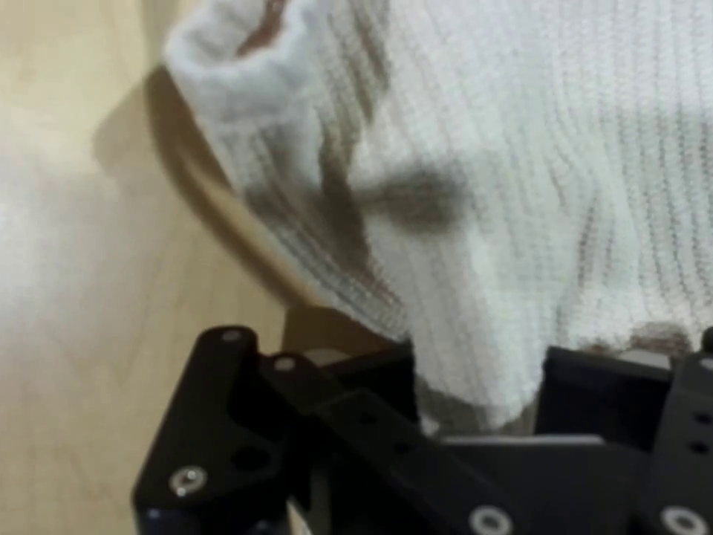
1. What is the distance between the camera and the towel at (682, 148), in centimetres? No need to be exact. Write numbers in words.
Fifteen centimetres
2. What's the length of the vector from the towel at (682, 148) to the point at (554, 507), in centimetres? No need to be exact. Write numbers in words.
Eleven centimetres
3. Between the point at (452, 174) and the point at (554, 507), which is nearer the lens?
The point at (554, 507)
4. How far off is the point at (452, 174) from the point at (71, 415), in centimetres? No need to be exact. Write numbers in words.
Thirteen centimetres
5. Distance of the point at (418, 260) from the lens, in centimetres? No need to be exact. Write numbers in words.
Fifteen centimetres
6. which of the point at (489, 452) and the point at (71, 415) does the camera see from farther away
The point at (71, 415)
7. Where along the depth axis is the point at (60, 466), counting from the camera, in centimetres? No need to be exact. Write numbers in words.
Sixteen centimetres
